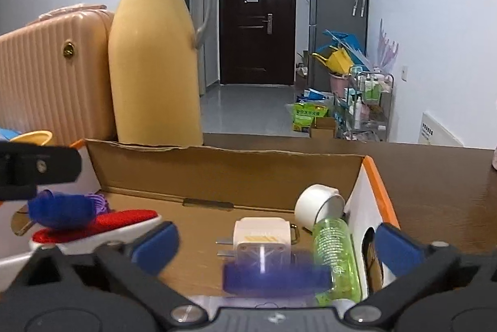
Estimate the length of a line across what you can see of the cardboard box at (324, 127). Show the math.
Physical size ≈ 19.0 cm
Opposite edges: (310, 127), (336, 127)
Size in the image = 336 - 310 = 26 px
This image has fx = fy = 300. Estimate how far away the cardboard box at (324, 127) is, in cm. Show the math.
Depth = focal length × physical size / size in the image = 300 × 19.0 / 26 = 219.2 cm
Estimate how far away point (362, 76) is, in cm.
182.4
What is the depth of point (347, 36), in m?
2.36
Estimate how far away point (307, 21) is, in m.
4.17
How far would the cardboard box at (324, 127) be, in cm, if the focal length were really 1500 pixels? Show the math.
Depth = focal length × physical size / size in the image = 1500 × 19.0 / 26 = 1096.2 cm
